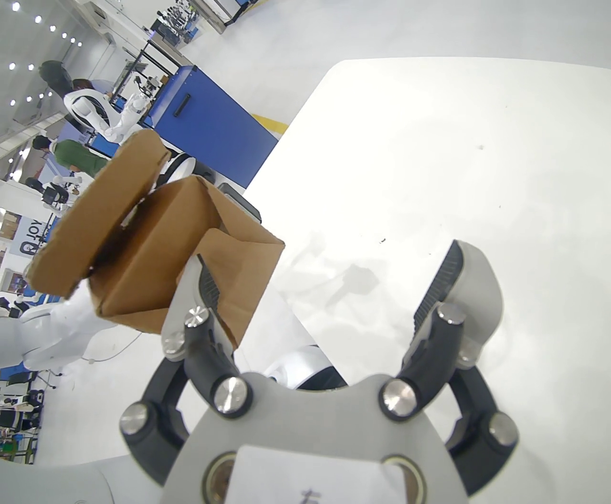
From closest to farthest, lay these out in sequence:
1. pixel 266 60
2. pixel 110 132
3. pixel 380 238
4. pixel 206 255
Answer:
pixel 206 255, pixel 380 238, pixel 110 132, pixel 266 60

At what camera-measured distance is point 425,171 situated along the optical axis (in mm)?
390

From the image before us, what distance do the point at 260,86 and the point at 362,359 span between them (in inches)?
123.62

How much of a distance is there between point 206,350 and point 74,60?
722.8 centimetres

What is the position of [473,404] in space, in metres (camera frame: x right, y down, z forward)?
(0.050, 0.050, 0.068)

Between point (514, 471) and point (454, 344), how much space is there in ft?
0.982

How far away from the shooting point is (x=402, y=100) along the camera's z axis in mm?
472

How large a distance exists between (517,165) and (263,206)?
0.514 m

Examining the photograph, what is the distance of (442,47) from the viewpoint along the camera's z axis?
133.4 centimetres

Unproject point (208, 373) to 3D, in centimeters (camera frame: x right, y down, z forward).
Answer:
(-3.0, 3.9, 6.5)

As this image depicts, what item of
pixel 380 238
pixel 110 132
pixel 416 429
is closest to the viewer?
pixel 416 429

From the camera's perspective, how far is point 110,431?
208.2 cm

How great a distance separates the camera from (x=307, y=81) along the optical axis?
6.845ft

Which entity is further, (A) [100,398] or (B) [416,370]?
(A) [100,398]

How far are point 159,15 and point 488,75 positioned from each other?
20.255ft

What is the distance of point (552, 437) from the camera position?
7.99 inches

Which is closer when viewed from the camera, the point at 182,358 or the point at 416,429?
the point at 416,429

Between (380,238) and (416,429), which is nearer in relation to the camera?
(416,429)

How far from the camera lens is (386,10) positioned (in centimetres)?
180.7

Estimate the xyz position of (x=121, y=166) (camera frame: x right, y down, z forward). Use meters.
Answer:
(-0.097, -0.038, 0.112)

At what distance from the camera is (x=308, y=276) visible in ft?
1.472

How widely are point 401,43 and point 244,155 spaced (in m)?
1.341

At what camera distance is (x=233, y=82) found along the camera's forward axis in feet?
10.829
